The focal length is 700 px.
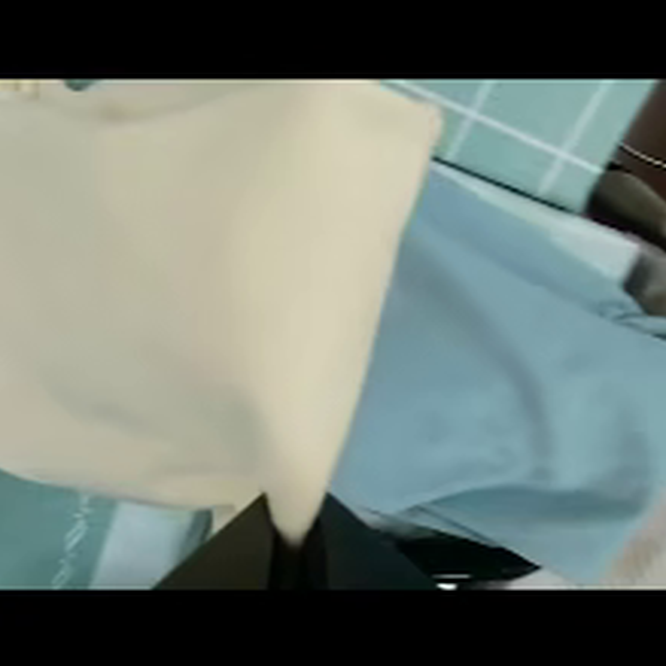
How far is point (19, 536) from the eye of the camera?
1.350 feet

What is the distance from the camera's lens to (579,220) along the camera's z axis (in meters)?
0.392

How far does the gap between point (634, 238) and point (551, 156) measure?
0.068 meters

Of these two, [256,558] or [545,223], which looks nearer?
[256,558]

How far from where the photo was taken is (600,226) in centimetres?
39.6

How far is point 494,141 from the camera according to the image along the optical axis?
376 mm

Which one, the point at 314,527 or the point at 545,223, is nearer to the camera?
the point at 314,527

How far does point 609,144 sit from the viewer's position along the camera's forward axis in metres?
0.383

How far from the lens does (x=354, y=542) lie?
0.151 metres

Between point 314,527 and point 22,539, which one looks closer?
point 314,527

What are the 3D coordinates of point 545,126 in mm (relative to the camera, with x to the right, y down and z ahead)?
(110, -107, 377)

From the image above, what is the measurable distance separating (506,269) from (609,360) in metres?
0.078

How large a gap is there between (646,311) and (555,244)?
0.224ft

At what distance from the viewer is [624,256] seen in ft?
1.314

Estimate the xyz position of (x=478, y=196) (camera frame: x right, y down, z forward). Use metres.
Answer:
(0.078, -0.074, 0.388)

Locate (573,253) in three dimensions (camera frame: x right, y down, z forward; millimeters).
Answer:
(131, -43, 397)

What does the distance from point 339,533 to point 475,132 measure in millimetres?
273

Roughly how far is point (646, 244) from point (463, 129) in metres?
0.122

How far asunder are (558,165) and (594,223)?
0.039m

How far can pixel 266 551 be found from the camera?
148 millimetres

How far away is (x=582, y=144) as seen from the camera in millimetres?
382
